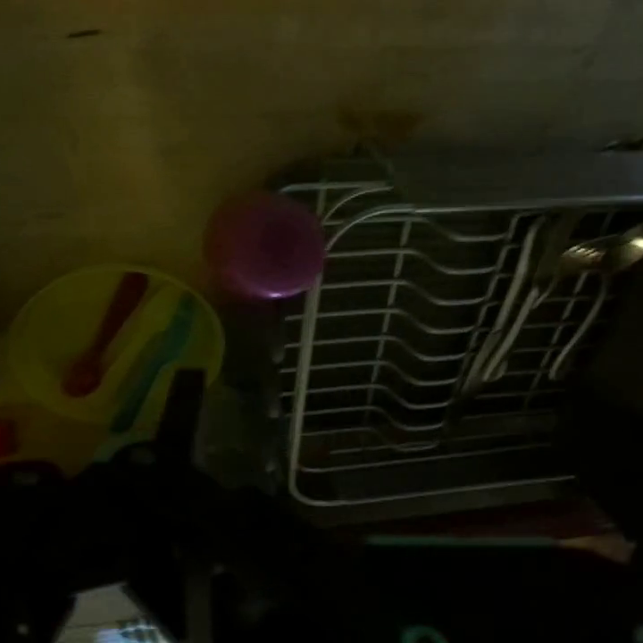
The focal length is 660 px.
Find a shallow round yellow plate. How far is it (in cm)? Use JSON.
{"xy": [32, 348], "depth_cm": 57.3}
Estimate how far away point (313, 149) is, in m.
0.496
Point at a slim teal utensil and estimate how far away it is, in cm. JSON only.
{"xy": [160, 359], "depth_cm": 59.6}
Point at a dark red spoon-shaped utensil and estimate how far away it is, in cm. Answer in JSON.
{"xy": [95, 352], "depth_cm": 58.5}
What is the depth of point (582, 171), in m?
0.485
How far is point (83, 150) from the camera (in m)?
0.470
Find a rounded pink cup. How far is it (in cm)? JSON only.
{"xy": [265, 246], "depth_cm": 38.8}
